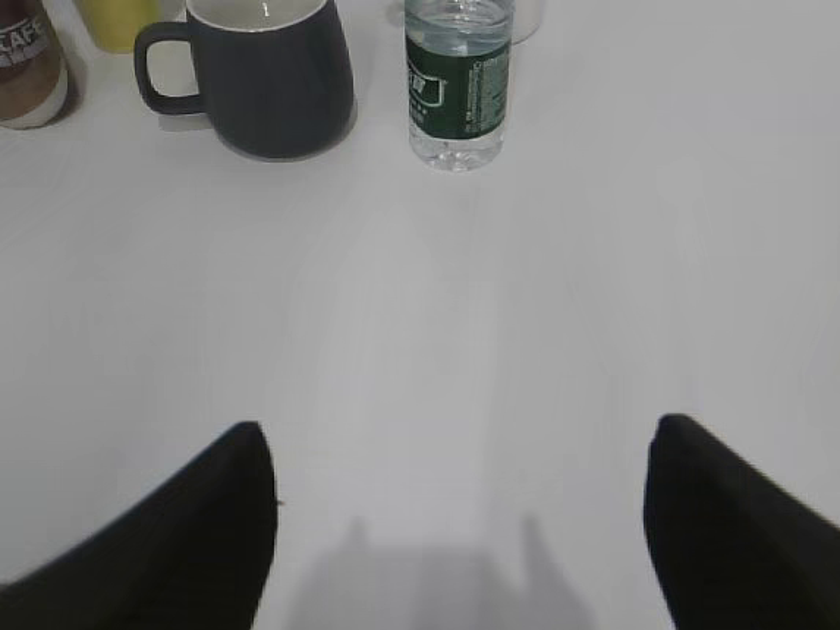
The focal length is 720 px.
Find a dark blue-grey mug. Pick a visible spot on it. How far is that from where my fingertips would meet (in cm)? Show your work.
Where the fingertips would meet: pixel (465, 475), depth ≈ 12.1 cm
Dark blue-grey mug: pixel (271, 62), depth ≈ 36.9 cm
Ahead = object depth - fingertip depth = 36.9 - 12.1 = 24.8 cm
Right of the fingertips ≈ -10.1 cm
Down from the fingertips ≈ -16.0 cm
Distance = √(ahead² + right² + down²) = √(24.8² + (-10.1)² + (-16.0)²) = 31.2 cm
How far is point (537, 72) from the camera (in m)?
0.488
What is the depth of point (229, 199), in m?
0.404
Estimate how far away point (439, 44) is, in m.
0.357
